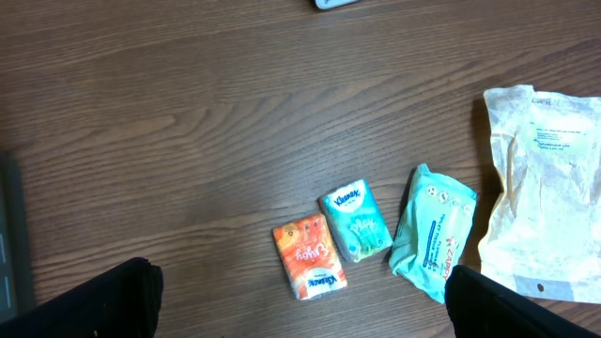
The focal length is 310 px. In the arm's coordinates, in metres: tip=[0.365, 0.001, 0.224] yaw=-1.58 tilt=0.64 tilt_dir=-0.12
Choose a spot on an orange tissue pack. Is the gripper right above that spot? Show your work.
Orange tissue pack: at (303, 238)
Spot straight below the gripper: (283, 241)
Gap right in the picture ≈ 0.019 m
Gap up in the picture ≈ 0.002 m
Picture right, in the arm's axes = (cos(yaw), sin(yaw)) = (cos(-1.58), sin(-1.58)) = (-0.009, -1.000)
Picture up, in the arm's axes = (-sin(yaw), cos(yaw)) = (1.000, -0.009)
Move = gap right × picture right + gap up × picture up = 0.019 × (-0.009, -1.000) + 0.002 × (1.000, -0.009) = (0.002, -0.019) m
New position = tip + move = (0.365, 0.001) + (0.002, -0.019) = (0.367, -0.018) m
Distance to move = √(0.002² + (-0.019)²) = 0.019 m
Lined up (within 0.02 m)? 0.019 < 0.02, so yes
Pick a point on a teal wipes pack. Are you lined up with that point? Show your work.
Teal wipes pack: at (437, 220)
Spot straight below the gripper: (283, 241)
Gap right in the picture ≈ 0.158 m
Gap up in the picture ≈ 0.021 m
Picture right, in the arm's axes = (cos(yaw), sin(yaw)) = (cos(-1.58), sin(-1.58)) = (-0.009, -1.000)
Picture up, in the arm's axes = (-sin(yaw), cos(yaw)) = (1.000, -0.009)
Move = gap right × picture right + gap up × picture up = 0.158 × (-0.009, -1.000) + 0.021 × (1.000, -0.009) = (0.020, -0.158) m
New position = tip + move = (0.365, 0.001) + (0.020, -0.158) = (0.385, -0.157) m
Distance to move = √(0.020² + (-0.158)²) = 0.159 m
Lined up (within 0.02 m)? 0.159 ≥ 0.02, so no
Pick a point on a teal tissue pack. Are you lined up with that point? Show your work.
Teal tissue pack: at (349, 206)
Spot straight below the gripper: (283, 241)
Gap right in the picture ≈ 0.065 m
Gap up in the picture ≈ 0.035 m
Picture right, in the arm's axes = (cos(yaw), sin(yaw)) = (cos(-1.58), sin(-1.58)) = (-0.009, -1.000)
Picture up, in the arm's axes = (-sin(yaw), cos(yaw)) = (1.000, -0.009)
Move = gap right × picture right + gap up × picture up = 0.065 × (-0.009, -1.000) + 0.035 × (1.000, -0.009) = (0.034, -0.065) m
New position = tip + move = (0.365, 0.001) + (0.034, -0.065) = (0.399, -0.064) m
Distance to move = √(0.034² + (-0.065)²) = 0.073 m
Lined up (within 0.02 m)? 0.073 ≥ 0.02, so no
